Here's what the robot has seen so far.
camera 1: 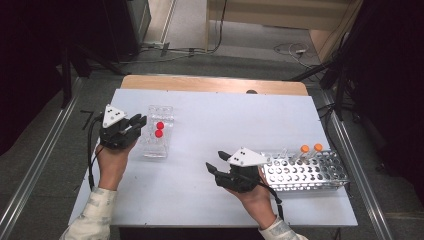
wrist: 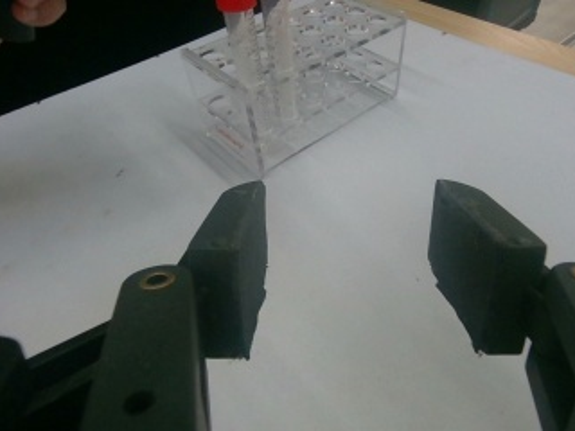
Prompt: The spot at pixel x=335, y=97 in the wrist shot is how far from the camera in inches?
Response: 11.9 inches

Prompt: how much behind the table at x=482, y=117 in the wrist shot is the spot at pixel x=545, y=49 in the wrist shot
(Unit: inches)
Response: 4.0 inches

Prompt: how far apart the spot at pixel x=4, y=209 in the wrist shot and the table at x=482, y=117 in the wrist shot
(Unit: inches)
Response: 14.8 inches

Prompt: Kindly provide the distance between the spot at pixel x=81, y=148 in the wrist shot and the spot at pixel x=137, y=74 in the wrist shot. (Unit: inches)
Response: 4.6 inches

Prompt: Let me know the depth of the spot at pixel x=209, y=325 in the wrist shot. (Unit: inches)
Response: 3.1 inches

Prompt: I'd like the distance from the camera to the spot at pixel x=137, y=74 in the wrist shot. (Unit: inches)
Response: 16.3 inches

